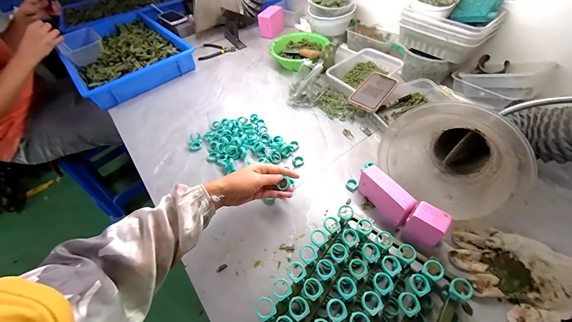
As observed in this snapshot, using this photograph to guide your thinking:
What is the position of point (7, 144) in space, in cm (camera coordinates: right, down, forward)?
(-104.1, -6.1, 91.9)

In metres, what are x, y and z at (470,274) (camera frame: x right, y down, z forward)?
(0.304, 0.188, 0.407)

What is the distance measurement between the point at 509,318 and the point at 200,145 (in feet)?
2.253

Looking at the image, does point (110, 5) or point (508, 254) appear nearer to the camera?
point (508, 254)

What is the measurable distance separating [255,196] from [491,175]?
420 mm

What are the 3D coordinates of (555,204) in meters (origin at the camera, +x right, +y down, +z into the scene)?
(0.537, 0.087, 0.491)

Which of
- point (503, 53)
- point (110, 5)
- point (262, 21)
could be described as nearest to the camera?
point (503, 53)

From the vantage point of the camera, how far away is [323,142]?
2.074 ft

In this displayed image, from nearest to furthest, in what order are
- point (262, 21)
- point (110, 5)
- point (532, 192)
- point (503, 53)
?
point (532, 192) < point (503, 53) < point (262, 21) < point (110, 5)

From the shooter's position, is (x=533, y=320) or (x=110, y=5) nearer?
(x=533, y=320)

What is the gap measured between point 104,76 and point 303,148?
759 mm

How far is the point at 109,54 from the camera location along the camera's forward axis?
92.0cm

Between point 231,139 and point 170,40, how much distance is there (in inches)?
24.67

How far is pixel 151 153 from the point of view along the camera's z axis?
2.126 ft

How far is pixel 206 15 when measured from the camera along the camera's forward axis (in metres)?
1.014

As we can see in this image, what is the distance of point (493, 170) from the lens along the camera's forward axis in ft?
1.396

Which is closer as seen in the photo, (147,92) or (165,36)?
(147,92)

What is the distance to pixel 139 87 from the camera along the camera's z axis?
830mm

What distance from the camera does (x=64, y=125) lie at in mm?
947

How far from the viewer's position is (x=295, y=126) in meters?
0.682

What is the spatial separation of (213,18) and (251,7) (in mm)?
167

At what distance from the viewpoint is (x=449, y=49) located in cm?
64.3

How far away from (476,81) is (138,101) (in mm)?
1022
